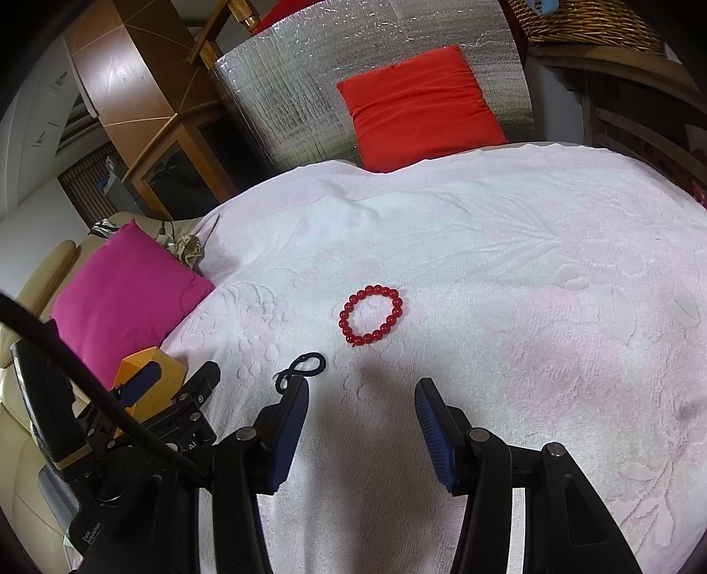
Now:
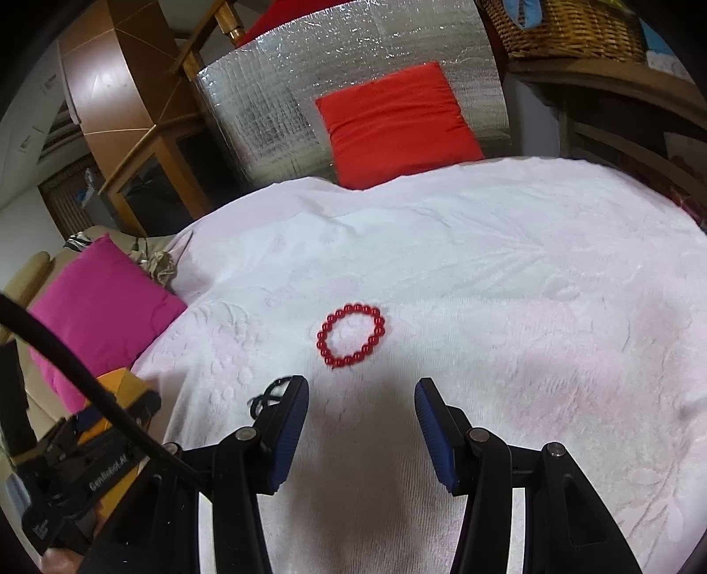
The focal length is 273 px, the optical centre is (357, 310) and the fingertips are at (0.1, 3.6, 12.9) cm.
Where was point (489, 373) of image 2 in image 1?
[496, 356]
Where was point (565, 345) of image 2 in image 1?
[571, 334]
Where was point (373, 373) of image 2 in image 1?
[390, 351]
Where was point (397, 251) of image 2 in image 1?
[417, 236]
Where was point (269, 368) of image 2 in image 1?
[294, 345]
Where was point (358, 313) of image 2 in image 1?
[378, 294]
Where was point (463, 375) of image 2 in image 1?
[472, 356]
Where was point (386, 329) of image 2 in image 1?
[403, 311]
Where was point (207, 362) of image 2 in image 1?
[235, 340]
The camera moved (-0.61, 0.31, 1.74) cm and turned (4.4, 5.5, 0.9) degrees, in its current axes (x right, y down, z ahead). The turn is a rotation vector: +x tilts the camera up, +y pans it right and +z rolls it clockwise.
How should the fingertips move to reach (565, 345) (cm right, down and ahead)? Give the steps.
Same point in image 1: (571, 334)
Lens distortion: noticeable, but triangulation still works here
Without the rotation = (571, 334) rotated by (-4.4, -5.5, -0.9) degrees = (534, 350)
Parallax in x = 534 - 565 = -31 px
Pixels from centre = 534 - 357 = 177 px
Depth = (focal length * move right - pixels from centre * move ahead) / parallax = (273 * (-0.61) - 177 * 1.74) / (-31) = (-166.53 - 307.98) / (-31) = -474.51 / (-31) = 15.3 cm
Right of the camera ~ 15.0 cm
Down from the camera ~ 2.5 cm
From the fingertips = (right, down, depth) - fingertips = (15.0, 2.5, 15.3) - (0.1, 3.6, 12.9) = (14.9, -1.1, 2.4) cm
Between the fingers? no
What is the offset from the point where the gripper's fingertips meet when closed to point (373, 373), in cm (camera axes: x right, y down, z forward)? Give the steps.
Same point in image 1: (390, 351)
Lens distortion: small
Without the rotation = (390, 351) rotated by (-4.4, -5.5, -0.9) degrees = (365, 372)
Parallax in x = 365 - 373 = -8 px, too small to triangulate
Depth ~ 21.2 cm
Right of the camera = (x - centre x) * depth / focal length = (373 - 357) * 21.2 / 273 = 1.2 cm
Down from the camera = (y - centre y) * depth / focal length = (373 - 310) * 21.2 / 273 = 4.9 cm
From the fingertips = (right, down, depth) - fingertips = (1.2, 4.9, 21.2) - (0.1, 3.6, 12.9) = (1.1, 1.3, 8.3) cm
Between the fingers? no
